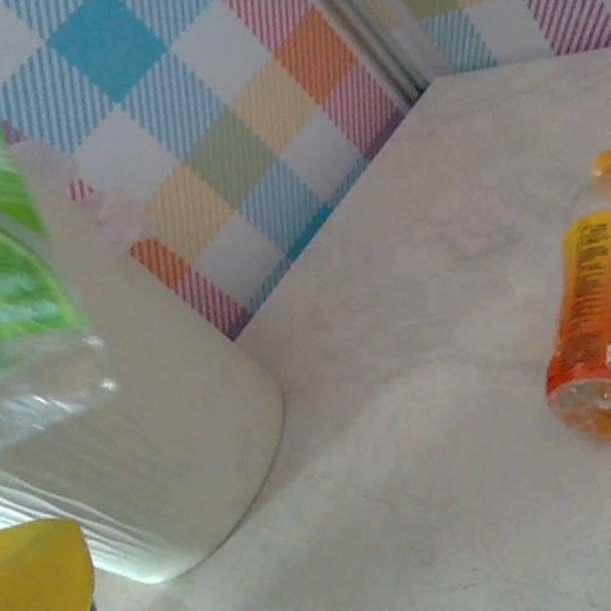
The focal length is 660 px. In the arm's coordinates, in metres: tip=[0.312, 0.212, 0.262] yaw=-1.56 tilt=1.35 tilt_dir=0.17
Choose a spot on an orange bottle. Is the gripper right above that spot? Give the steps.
Orange bottle: at (610, 317)
Where the gripper would land: below the picture
Gap right in the picture ≈ -0.002 m
Gap up in the picture ≈ 0.215 m
Picture right, in the arm's axes = (cos(yaw), sin(yaw)) = (cos(-1.56), sin(-1.56)) = (0.011, -1.000)
Picture up, in the arm's axes = (-sin(yaw), cos(yaw)) = (1.000, 0.011)
Move = gap right × picture right + gap up × picture up = -0.002 × (0.011, -1.000) + 0.215 × (1.000, 0.011) = (0.215, 0.004) m
Target = tip + move = (0.312, 0.212) + (0.215, 0.004) = (0.527, 0.216) m
Length of the move = √(0.215² + 0.004²) = 0.215 m
Lined up (within 0.02 m)? 0.215 ≥ 0.02, so no
